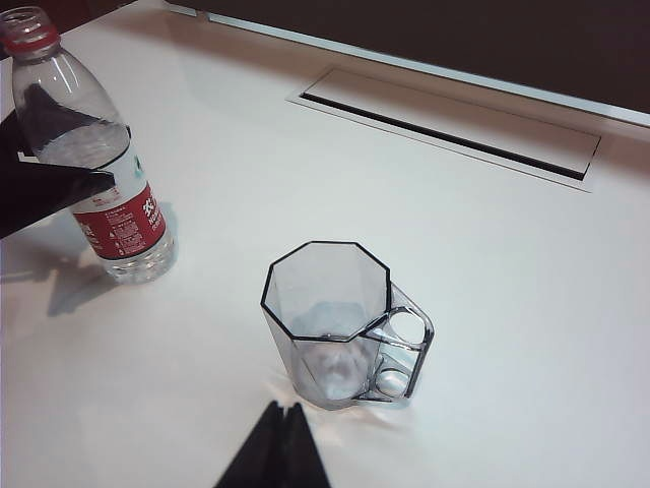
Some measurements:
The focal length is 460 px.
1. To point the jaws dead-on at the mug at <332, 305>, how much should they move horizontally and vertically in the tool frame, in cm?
Shift 0.6 centimetres right and 13.5 centimetres down.
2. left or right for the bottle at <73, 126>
For the bottle at <73, 126>, it's left.
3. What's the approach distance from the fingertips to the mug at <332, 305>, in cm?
20.3 centimetres.
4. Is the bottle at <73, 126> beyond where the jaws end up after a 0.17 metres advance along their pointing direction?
yep
